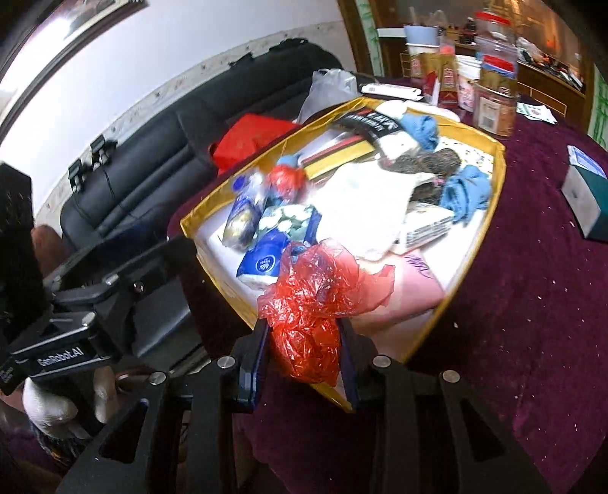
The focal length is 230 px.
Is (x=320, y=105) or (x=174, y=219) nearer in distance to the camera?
(x=174, y=219)

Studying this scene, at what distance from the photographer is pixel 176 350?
0.703 metres

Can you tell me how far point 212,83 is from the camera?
88.1cm

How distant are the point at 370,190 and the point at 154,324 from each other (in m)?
0.838

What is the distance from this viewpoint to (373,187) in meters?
0.152

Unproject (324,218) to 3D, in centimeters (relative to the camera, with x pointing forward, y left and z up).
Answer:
(17.9, -1.7, 2.9)

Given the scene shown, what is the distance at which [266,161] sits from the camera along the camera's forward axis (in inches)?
9.94

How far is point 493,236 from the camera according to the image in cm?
16.8

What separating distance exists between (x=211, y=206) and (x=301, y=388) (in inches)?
7.74

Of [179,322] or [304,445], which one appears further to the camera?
[179,322]

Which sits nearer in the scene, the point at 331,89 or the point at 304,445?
the point at 304,445

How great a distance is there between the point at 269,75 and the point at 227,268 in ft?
3.970

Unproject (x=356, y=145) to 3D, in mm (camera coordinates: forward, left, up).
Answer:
(239, -60, 125)

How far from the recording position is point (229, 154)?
797 millimetres

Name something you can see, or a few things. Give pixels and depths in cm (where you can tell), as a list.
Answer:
- crumpled red plastic bag [315,300]: 10.2 cm
- gold-rimmed box [498,179]
- light blue cloth [466,190]: 16.2 cm

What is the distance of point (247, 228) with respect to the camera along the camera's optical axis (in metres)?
0.198

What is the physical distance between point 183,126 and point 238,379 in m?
1.141

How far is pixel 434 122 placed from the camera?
0.217 metres
